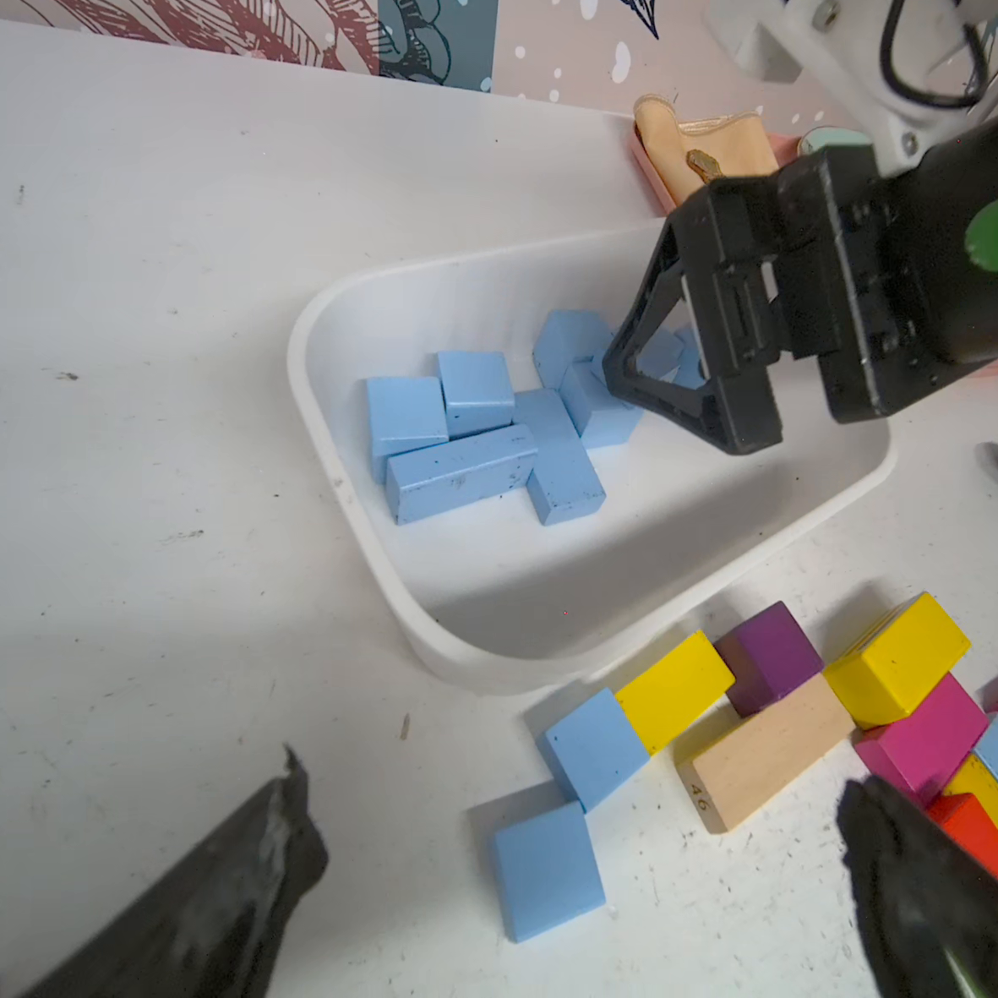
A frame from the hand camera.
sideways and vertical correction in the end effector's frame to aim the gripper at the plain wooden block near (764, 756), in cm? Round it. Move the gripper 7 centimeters to the right and 10 centimeters down.
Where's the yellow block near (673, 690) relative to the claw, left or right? Right, that's it.
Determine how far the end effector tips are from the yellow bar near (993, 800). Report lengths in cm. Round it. roughly 24 centimeters
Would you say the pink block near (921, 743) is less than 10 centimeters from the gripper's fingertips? no
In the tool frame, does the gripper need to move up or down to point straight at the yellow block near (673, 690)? In the tool frame, pointing straight at the yellow block near (673, 690) requires the gripper to move down.
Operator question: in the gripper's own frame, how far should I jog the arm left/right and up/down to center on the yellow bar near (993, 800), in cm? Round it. Aligning the claw with the yellow bar near (993, 800) in the gripper's own frame takes 18 centimeters to the right and 13 centimeters down.
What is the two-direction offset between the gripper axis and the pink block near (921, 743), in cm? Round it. To line the gripper up with the pink block near (921, 743) in its own frame, it should move 15 centimeters to the right and 11 centimeters down.
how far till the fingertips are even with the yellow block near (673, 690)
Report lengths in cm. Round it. Roughly 10 centimeters.
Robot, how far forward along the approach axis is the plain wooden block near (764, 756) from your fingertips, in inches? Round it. 3 inches ahead.
